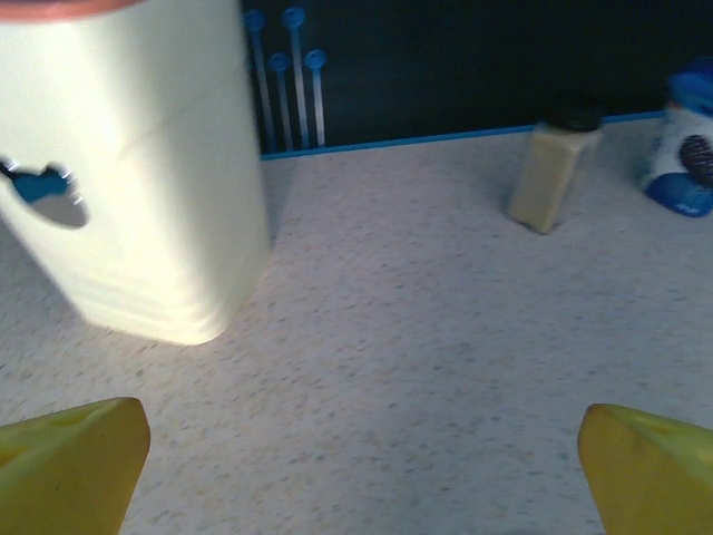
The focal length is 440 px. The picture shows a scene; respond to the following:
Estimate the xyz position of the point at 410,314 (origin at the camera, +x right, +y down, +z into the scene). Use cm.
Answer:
(3.8, 3.4, 30.7)

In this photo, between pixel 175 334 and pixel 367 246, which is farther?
pixel 367 246

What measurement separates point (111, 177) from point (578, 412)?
28.0cm

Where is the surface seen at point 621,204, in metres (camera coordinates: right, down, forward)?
(0.245, -0.058, 0.398)

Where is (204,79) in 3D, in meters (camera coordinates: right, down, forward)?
(-0.076, -0.093, 0.214)

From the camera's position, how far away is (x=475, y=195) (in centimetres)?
41.0

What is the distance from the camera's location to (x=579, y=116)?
30.3 cm

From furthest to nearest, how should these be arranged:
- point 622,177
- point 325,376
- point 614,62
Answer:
point 614,62, point 622,177, point 325,376

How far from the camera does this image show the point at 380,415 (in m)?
0.254

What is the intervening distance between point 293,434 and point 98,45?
0.206m

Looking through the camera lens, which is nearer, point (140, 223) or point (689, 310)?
point (140, 223)

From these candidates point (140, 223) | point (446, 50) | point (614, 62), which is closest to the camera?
point (140, 223)

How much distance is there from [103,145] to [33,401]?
0.178 metres

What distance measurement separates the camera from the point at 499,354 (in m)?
0.283

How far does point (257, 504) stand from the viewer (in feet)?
0.720

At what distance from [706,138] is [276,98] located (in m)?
0.387

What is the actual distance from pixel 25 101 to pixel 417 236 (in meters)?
0.272

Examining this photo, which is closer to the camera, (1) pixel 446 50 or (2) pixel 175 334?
(2) pixel 175 334

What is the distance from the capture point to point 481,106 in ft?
1.681

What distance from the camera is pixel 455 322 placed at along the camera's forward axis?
0.990 feet

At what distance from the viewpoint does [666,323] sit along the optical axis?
299 millimetres

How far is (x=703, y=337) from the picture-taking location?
29.0 cm

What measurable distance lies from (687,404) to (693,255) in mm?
149
